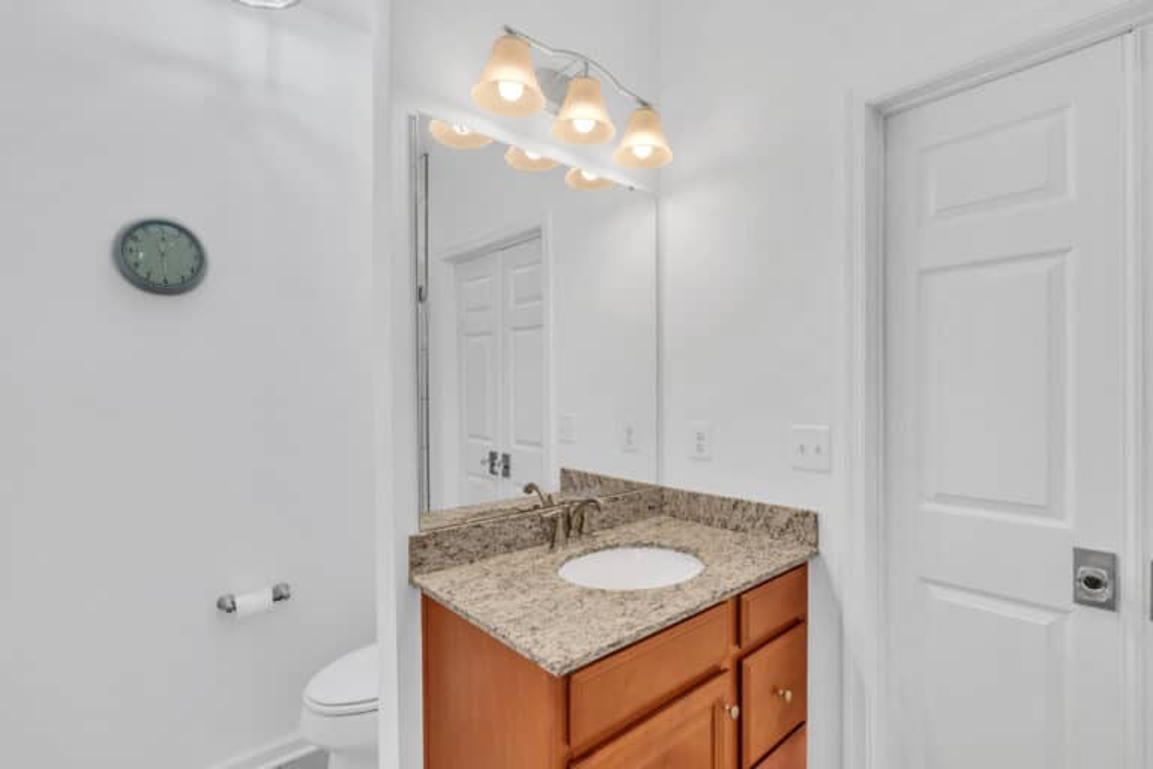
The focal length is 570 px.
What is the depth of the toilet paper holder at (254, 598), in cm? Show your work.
Opposite edges: (217, 608), (292, 592)
Physical size ≈ 26.8 cm
Size in the image = √((292 − 217)² + (608 − 592)²) = 77 px
Depth = focal length × physical size ÷ size in the image = 570 × 26.8 ÷ 77 = 198.4 cm
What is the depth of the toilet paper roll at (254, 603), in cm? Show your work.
Opposite edges: (235, 606), (273, 597)
Physical size ≈ 13.1 cm
Size in the image = √((273 − 235)² + (606 − 597)²) = 39 px
Depth = focal length × physical size ÷ size in the image = 570 × 13.1 ÷ 39 = 191.5 cm
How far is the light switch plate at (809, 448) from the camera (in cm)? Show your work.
Opposite edges: (809, 424), (810, 472)
Physical size ≈ 13.0 cm
Size in the image = √((810 − 809)² + (472 − 424)²) = 48 px
Depth = focal length × physical size ÷ size in the image = 570 × 13.0 ÷ 48 = 154.4 cm
